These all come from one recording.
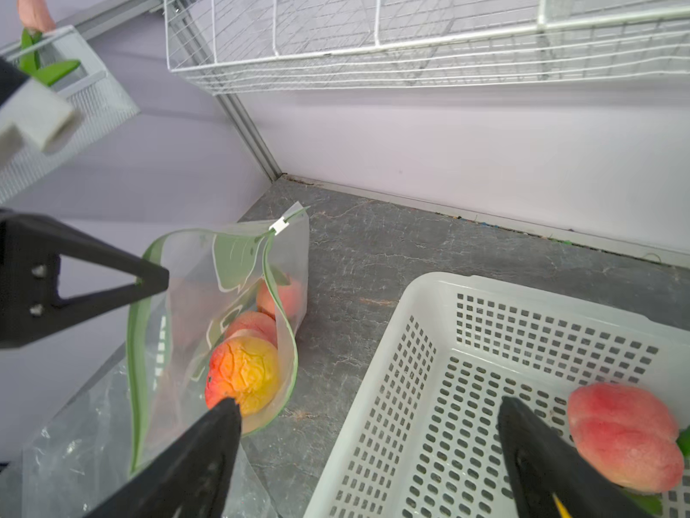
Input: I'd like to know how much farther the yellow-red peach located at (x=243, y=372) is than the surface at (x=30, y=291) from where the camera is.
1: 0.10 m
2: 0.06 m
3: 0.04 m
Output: 1
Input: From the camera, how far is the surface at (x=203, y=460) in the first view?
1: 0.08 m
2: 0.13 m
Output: 1
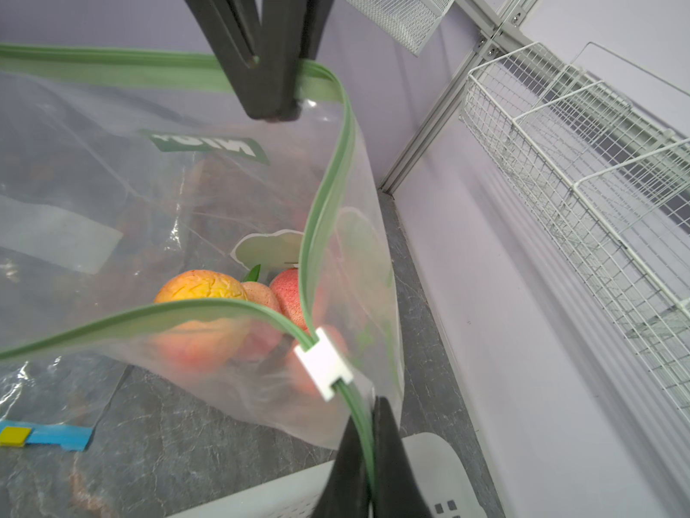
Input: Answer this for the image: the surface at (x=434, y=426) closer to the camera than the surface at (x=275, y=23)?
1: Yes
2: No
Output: 2
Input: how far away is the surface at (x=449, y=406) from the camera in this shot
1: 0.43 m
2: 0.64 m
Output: 1
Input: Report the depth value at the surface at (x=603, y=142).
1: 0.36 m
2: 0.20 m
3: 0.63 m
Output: 1
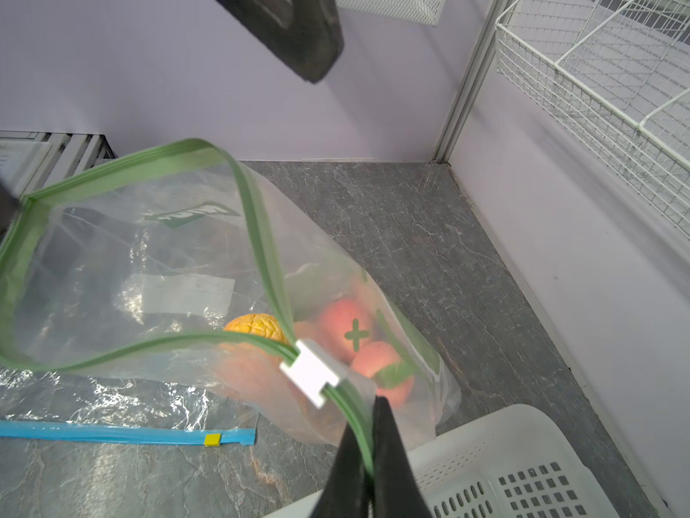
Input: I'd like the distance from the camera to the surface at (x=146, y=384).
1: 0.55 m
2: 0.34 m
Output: 2
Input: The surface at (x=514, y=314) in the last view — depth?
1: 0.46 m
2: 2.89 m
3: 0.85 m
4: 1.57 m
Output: 1
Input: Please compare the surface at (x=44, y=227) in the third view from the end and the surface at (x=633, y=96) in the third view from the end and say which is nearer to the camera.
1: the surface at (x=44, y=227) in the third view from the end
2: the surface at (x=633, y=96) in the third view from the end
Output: 1
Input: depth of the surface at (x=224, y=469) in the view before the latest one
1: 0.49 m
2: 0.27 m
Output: 2
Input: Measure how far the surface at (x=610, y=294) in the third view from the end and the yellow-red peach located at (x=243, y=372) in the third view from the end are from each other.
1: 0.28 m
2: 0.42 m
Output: 2
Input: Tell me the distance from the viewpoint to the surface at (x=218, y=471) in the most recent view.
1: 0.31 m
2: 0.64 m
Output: 1
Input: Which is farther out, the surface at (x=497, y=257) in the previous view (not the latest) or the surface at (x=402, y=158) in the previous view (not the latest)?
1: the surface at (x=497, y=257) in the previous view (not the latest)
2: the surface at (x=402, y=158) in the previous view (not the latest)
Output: 2
